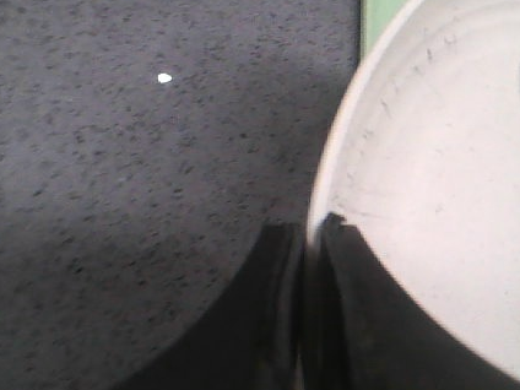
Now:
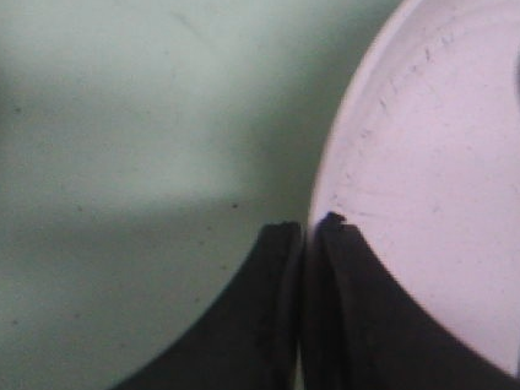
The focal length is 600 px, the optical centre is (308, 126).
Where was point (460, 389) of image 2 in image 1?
on the gripper
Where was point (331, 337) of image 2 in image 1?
on the gripper
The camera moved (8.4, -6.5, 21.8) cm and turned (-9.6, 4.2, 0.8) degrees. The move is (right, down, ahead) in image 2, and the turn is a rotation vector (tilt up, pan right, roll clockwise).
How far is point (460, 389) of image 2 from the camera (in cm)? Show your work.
Same point in image 1: it moves with the camera, so can't triangulate
Depth ≈ 6.3 cm
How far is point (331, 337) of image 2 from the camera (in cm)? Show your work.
Same point in image 1: it moves with the camera, so can't triangulate
Depth ≈ 9.5 cm
